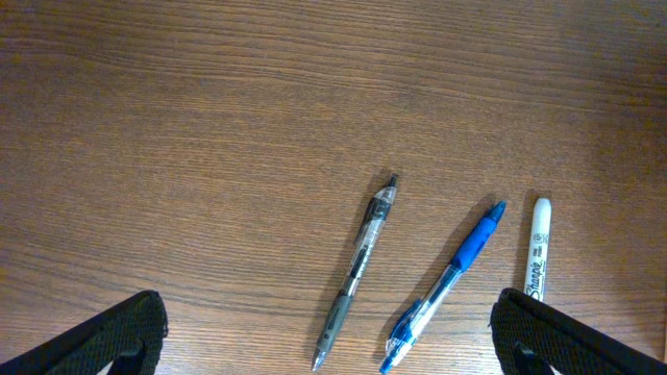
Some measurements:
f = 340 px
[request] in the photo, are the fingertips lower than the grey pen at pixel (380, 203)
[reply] yes
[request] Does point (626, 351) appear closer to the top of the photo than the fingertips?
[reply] no
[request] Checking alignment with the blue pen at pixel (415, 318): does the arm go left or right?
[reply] right
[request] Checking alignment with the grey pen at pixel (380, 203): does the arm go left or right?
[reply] right
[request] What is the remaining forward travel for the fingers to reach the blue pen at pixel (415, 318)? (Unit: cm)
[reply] around 9.8 cm
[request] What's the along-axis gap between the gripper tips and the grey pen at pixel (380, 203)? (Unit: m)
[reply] around 0.133 m
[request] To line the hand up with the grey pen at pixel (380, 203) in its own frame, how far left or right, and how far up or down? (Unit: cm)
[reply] right: 3.3 cm and down: 3.9 cm
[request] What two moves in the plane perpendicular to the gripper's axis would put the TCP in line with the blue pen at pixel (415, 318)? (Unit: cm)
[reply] right: 5.6 cm and down: 10.9 cm
